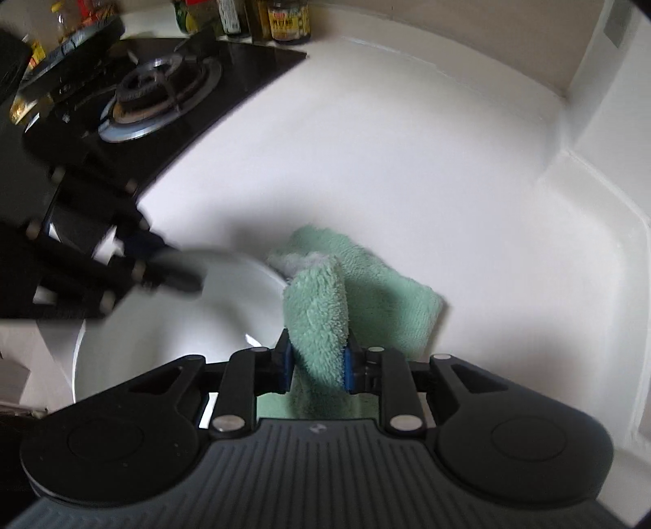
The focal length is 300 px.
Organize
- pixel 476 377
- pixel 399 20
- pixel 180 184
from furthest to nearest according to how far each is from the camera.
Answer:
pixel 399 20
pixel 180 184
pixel 476 377

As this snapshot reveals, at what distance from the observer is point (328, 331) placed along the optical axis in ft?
0.366

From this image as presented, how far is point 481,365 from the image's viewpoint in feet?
0.729

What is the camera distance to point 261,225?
281 millimetres

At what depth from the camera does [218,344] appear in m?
0.220

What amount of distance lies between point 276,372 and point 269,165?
262 millimetres

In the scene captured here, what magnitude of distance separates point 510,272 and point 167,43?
74.7 cm

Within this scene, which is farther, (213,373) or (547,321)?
(547,321)

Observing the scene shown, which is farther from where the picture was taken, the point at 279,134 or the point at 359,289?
the point at 279,134

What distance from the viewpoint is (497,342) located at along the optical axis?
0.229 meters

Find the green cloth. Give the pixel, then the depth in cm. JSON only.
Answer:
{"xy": [321, 309], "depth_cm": 11.5}

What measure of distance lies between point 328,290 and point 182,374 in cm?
6.4

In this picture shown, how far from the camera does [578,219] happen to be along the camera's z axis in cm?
27.4

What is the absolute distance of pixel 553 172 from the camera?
28.7 cm

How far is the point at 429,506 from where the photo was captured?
33mm

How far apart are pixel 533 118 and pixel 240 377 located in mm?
506

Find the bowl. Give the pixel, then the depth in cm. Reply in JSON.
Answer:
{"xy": [171, 325], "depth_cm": 21.4}

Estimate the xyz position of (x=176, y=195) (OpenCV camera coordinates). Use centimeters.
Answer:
(-15.4, -7.1, 30.2)

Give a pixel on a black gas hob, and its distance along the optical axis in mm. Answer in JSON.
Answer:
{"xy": [162, 94], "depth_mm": 338}

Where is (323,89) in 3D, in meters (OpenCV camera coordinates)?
(0.007, -0.230, 0.364)
